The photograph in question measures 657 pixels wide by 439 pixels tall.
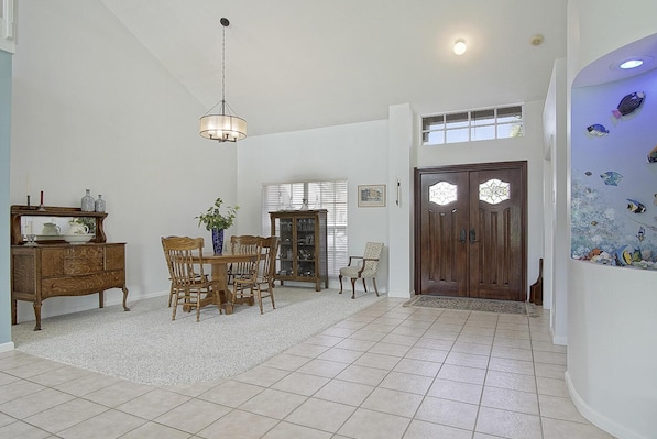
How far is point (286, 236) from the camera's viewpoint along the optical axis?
7113mm

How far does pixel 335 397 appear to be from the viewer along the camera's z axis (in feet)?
8.39

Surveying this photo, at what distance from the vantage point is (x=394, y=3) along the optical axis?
450cm

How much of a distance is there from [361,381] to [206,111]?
591cm

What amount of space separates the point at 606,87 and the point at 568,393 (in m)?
2.11

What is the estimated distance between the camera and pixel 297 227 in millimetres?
6956

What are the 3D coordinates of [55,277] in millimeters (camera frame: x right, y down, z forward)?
(-3119, 669, 4484)

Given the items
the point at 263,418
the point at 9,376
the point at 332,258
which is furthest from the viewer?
the point at 332,258

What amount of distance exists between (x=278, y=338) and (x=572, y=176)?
2963 mm

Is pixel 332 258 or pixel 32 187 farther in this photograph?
pixel 332 258

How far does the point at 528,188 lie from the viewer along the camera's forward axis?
5.68m

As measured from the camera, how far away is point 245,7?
16.5ft

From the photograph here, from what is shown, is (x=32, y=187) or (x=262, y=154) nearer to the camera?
(x=32, y=187)

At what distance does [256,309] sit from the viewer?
534 centimetres

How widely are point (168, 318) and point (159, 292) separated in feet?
5.77

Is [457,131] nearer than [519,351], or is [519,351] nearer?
[519,351]

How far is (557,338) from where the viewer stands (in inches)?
145

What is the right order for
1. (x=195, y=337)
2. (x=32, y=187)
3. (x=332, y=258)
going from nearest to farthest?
(x=195, y=337), (x=32, y=187), (x=332, y=258)

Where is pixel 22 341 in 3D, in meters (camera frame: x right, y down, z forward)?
(-3.06, 1.22, 3.92)

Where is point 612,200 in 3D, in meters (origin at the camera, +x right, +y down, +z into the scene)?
(1.93, -0.13, 2.60)

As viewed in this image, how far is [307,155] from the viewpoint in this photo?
7.38 m

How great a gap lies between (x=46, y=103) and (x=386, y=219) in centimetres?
504

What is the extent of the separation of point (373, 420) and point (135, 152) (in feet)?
17.9
